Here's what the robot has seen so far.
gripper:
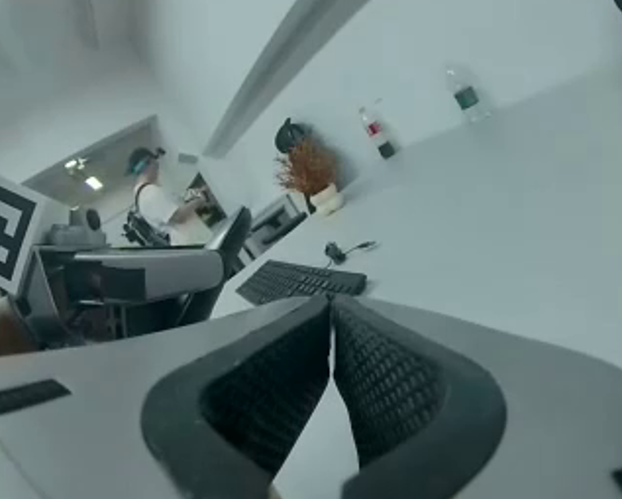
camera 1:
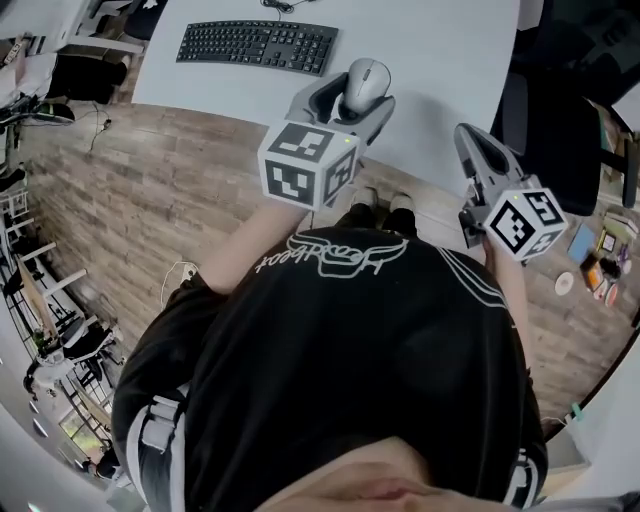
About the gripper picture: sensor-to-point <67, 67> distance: 2231 millimeters
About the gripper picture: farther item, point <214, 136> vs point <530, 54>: point <214, 136>
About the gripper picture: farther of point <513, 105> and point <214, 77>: point <214, 77>
